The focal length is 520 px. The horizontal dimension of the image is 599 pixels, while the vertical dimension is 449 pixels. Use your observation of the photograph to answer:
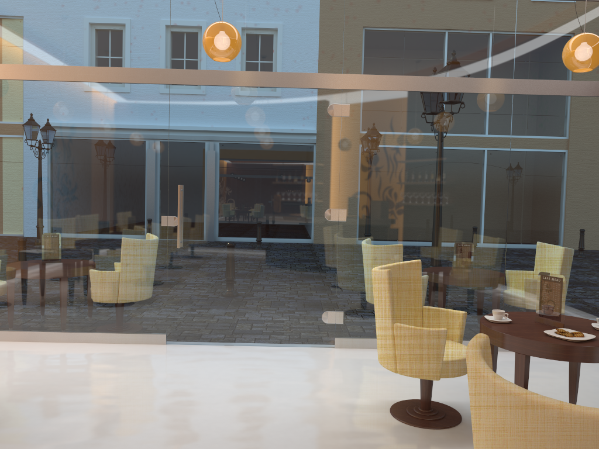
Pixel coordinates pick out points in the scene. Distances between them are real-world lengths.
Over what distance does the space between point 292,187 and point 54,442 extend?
114 inches

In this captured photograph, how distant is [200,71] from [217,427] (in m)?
3.21

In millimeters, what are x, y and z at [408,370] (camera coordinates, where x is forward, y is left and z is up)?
(3253, -684, -919)

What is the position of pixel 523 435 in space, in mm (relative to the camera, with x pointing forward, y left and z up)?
(1299, -560, -529)

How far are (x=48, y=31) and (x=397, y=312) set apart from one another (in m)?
4.08

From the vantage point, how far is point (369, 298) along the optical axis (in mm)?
5049

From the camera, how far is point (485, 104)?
16.3 ft

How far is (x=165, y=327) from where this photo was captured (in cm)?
503

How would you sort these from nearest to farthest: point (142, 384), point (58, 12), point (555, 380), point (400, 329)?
1. point (400, 329)
2. point (142, 384)
3. point (555, 380)
4. point (58, 12)

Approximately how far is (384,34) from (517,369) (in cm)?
329

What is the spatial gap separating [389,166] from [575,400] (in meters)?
2.49

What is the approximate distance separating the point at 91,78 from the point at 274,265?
97.4 inches

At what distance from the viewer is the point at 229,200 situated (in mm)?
4977

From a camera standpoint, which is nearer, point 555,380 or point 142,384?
point 142,384

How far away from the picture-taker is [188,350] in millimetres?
4865

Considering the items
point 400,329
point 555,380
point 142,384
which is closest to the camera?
point 400,329

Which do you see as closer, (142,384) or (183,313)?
(142,384)

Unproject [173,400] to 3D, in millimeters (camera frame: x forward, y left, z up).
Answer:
(3679, 894, -1247)

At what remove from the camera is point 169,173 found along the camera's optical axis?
4957 millimetres

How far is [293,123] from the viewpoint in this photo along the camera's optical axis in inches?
195

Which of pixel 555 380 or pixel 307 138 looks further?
pixel 307 138

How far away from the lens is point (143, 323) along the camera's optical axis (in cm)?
503

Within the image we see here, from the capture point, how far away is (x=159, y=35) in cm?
489
